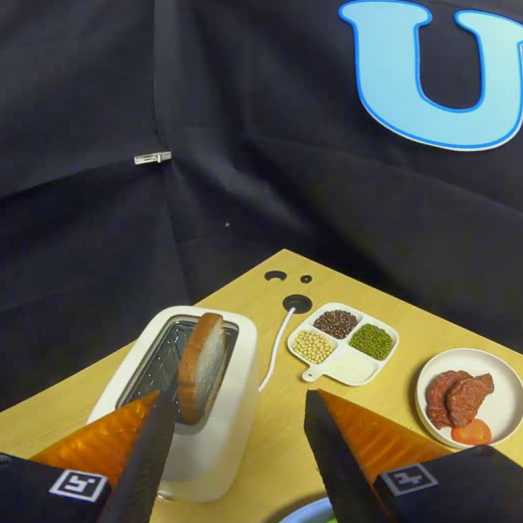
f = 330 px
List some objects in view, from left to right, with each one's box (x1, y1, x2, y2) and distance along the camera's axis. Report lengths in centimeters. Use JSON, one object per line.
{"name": "white toaster", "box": [89, 306, 258, 502], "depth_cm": 21.9}
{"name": "bread slice", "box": [177, 313, 226, 424], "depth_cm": 25.8}
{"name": "white divided tray", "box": [287, 303, 399, 386], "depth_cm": 45.9}
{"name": "brown meat patty", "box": [425, 370, 472, 428], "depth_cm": 35.7}
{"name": "brown meat patty", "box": [446, 373, 494, 427], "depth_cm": 35.1}

